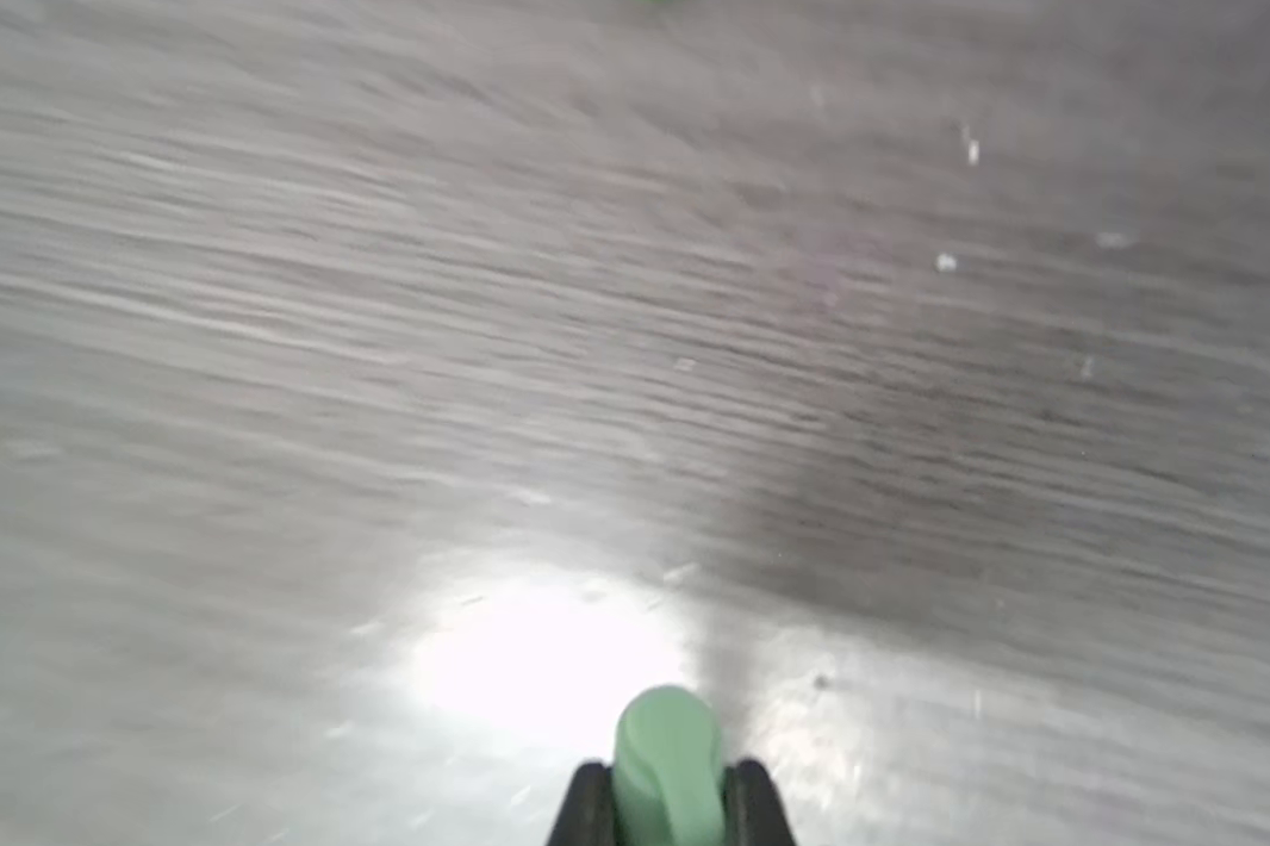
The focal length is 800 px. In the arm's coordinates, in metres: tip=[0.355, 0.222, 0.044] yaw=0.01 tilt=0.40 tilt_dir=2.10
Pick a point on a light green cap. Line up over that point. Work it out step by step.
Light green cap: at (664, 739)
Going straight down, the gripper lands at: (660, 803)
Gap right in the image ≈ 0.002 m
Gap up in the image ≈ 0.012 m
Image right, in the arm's axes = (cos(yaw), sin(yaw)) = (cos(0.01), sin(0.01)) = (1.000, 0.010)
Image up, in the arm's axes = (-sin(yaw), cos(yaw)) = (-0.010, 1.000)
Move = gap right * image right + gap up * image up = 0.002 * (1.000, 0.010) + 0.012 * (-0.010, 1.000) = (0.002, 0.012) m
New position = tip + move = (0.355, 0.222) + (0.002, 0.012) = (0.357, 0.234) m
Length of the move = sqrt(0.002^2 + 0.012^2) = 0.012 m
Lined up already (within 0.02 m)? 0.012 < 0.02, so yes
